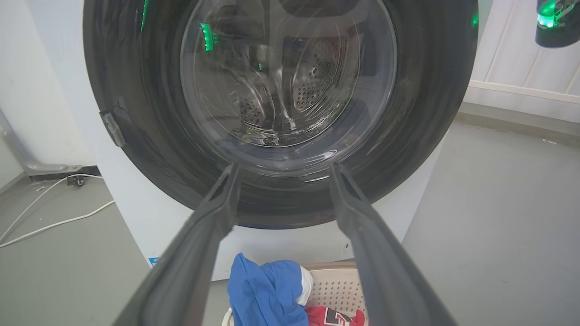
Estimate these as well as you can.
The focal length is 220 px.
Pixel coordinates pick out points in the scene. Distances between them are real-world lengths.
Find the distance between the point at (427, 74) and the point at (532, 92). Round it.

It comes to 175 cm.

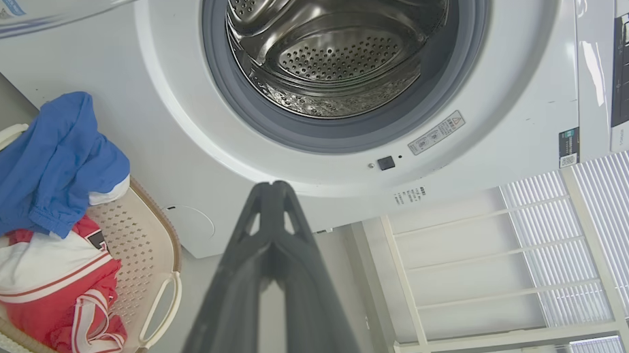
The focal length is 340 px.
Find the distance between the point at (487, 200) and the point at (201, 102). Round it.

It comes to 175 cm.

